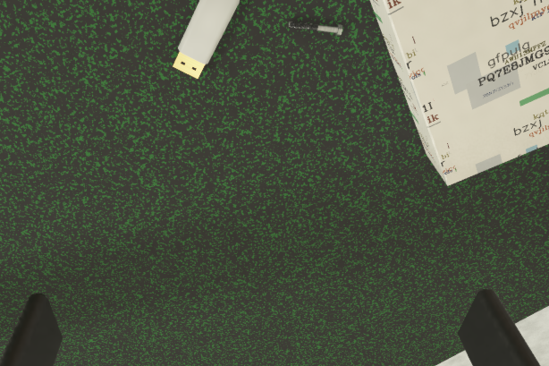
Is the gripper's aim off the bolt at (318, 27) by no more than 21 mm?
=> No.
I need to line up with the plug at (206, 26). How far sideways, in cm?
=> Left: 2 cm.
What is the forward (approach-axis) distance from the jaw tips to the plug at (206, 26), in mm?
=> 148 mm.
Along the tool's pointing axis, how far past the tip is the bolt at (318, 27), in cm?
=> 15 cm.
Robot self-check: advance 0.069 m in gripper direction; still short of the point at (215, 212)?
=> Yes.
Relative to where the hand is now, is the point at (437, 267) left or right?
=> Right.
